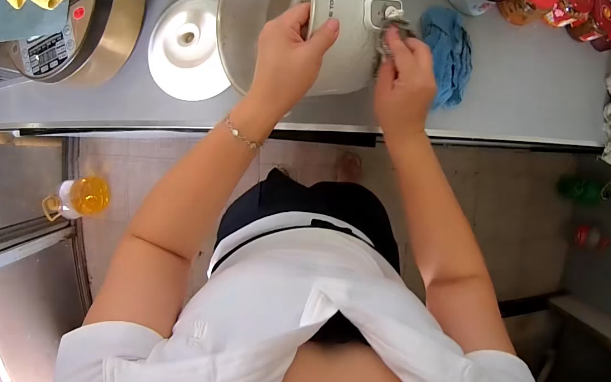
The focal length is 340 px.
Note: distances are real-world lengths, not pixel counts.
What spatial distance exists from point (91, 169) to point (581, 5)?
5.882ft

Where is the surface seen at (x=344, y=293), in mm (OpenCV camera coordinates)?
(28, 76, 245)

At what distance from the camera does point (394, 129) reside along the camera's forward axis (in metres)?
0.35

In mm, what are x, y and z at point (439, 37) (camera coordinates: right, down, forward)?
(205, -235, 461)

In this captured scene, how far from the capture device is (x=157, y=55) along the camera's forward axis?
0.50 meters

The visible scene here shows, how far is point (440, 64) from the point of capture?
0.47 metres

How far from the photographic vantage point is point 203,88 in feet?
1.71

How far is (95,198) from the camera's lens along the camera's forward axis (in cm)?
132.8

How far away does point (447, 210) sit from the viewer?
1.162 feet

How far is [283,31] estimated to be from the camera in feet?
0.89

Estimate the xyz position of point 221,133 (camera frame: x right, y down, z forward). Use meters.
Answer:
(-0.073, -0.048, 0.287)

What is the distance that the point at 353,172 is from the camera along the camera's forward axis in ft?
4.29

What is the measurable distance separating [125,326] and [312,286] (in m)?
0.14

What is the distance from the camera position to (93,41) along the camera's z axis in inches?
14.33

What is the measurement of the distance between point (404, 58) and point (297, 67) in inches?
4.90

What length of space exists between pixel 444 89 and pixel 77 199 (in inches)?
57.95

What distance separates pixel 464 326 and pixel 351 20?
32.2cm
